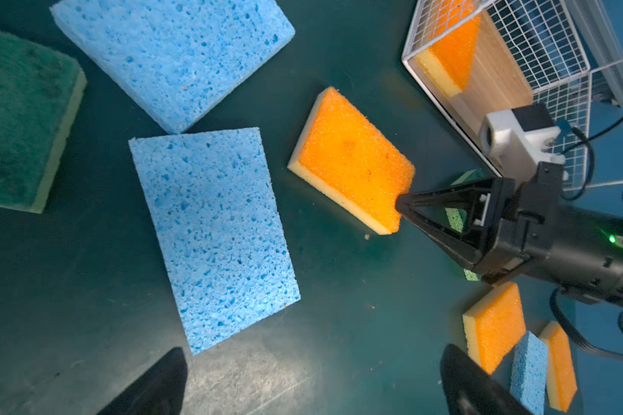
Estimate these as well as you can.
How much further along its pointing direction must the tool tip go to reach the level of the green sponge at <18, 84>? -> Around 64 mm forward.
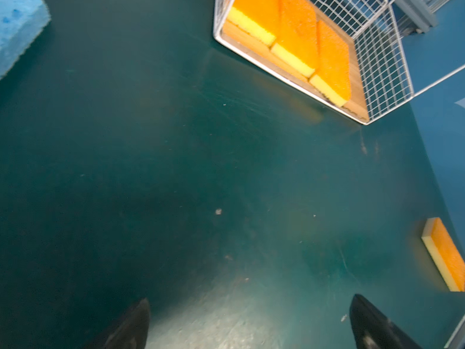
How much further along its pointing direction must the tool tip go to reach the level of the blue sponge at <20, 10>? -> Around 94 mm forward.
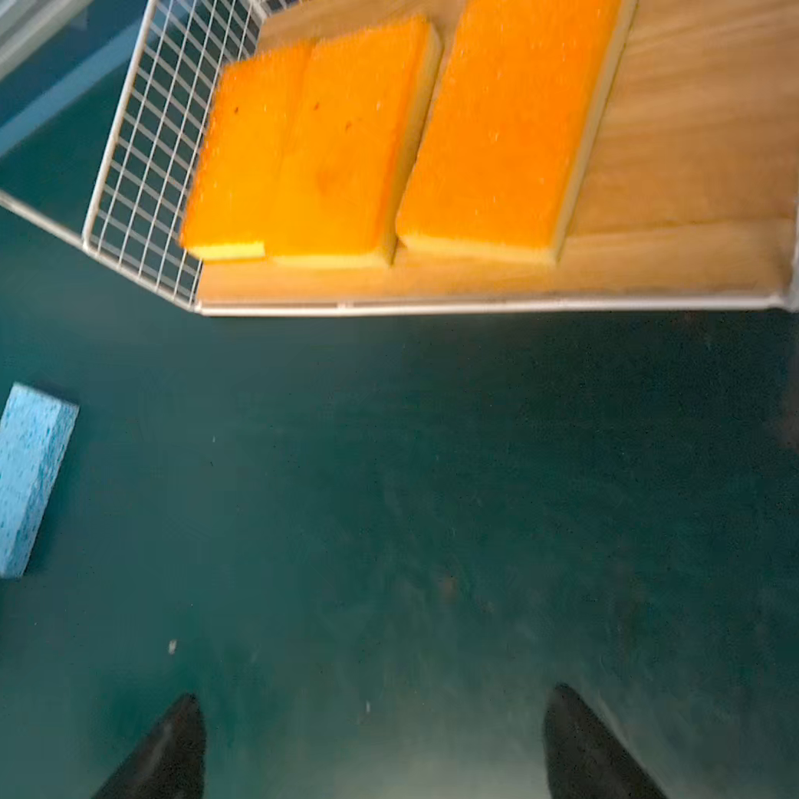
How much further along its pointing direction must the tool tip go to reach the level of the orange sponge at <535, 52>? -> Around 202 mm forward.
